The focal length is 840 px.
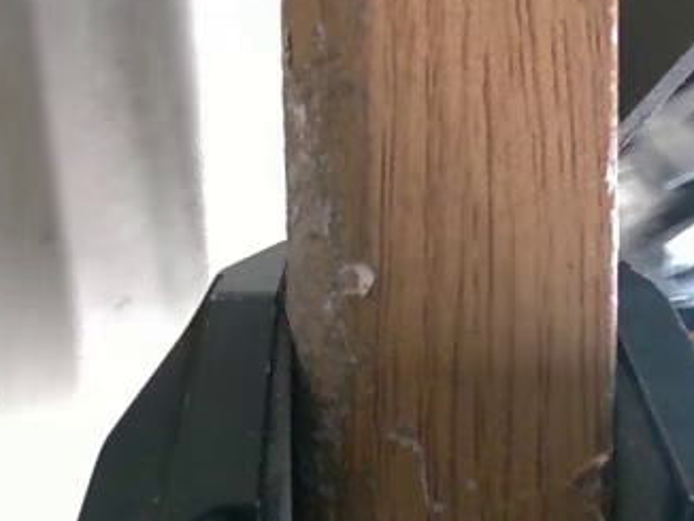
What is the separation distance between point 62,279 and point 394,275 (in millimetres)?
100

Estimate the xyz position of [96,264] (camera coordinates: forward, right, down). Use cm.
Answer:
(15.9, -4.7, 0.1)

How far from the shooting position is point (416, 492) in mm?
67

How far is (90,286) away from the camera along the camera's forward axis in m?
0.157

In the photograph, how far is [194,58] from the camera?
0.201 meters

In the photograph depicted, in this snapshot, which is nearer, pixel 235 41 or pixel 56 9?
pixel 56 9

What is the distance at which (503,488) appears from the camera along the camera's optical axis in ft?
0.221

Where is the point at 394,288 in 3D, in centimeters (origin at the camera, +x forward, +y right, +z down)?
(6.6, 0.4, 0.2)

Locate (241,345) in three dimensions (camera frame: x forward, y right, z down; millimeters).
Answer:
(72, -9, 7)

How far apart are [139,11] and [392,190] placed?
0.131 metres

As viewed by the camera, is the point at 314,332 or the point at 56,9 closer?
the point at 314,332

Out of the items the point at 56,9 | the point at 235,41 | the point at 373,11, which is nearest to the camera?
the point at 373,11

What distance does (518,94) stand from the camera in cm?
6.6

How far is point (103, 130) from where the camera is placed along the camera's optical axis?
0.537 feet

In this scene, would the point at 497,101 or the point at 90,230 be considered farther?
the point at 90,230

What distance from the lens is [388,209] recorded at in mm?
66

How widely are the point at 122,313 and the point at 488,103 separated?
0.117 m

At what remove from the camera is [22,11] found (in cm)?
14.2

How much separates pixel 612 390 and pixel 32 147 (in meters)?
0.111

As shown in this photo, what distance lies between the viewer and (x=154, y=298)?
0.179 meters

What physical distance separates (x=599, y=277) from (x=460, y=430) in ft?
0.054

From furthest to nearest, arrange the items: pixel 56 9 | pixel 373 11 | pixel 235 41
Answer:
pixel 235 41
pixel 56 9
pixel 373 11
